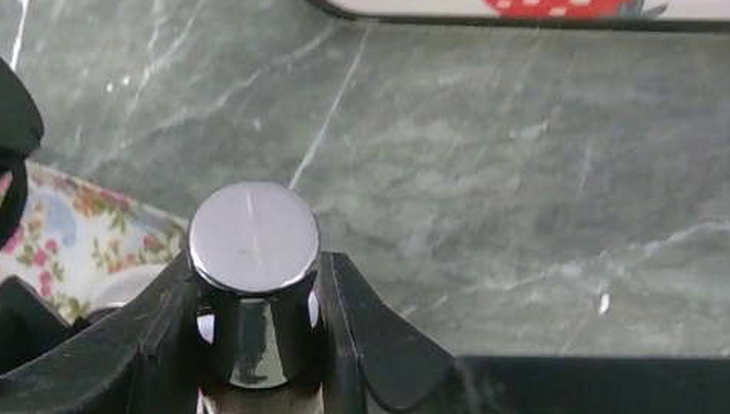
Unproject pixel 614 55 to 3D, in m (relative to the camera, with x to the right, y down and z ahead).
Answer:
(0.115, -0.071, 0.319)

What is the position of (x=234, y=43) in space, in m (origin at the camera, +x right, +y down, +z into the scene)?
(-0.072, -0.089, 0.353)

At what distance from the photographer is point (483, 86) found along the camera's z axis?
328mm

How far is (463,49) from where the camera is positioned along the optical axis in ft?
1.088

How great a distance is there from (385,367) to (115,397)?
0.104ft

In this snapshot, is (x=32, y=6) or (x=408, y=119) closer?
(x=408, y=119)

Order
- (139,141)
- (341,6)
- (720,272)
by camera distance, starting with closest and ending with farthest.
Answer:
(720,272), (341,6), (139,141)

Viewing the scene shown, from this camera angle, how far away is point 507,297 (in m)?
0.316

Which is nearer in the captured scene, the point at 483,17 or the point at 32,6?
the point at 483,17

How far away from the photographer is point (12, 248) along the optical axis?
35.9cm

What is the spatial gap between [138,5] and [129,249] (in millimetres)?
141

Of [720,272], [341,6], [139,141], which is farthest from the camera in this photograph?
[139,141]

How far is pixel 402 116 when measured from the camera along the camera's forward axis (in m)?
0.333

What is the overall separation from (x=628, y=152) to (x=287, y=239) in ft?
0.806

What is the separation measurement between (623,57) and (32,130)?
26.0 centimetres

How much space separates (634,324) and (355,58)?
18.1 centimetres

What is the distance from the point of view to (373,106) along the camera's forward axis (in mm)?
336

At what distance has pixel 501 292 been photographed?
0.316m

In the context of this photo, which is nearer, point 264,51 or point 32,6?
point 264,51

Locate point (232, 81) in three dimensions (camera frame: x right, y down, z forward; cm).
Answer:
(-7.2, -6.8, 35.1)

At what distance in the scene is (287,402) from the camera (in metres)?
0.128

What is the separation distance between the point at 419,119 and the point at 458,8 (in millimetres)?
58

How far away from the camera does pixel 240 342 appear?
113mm
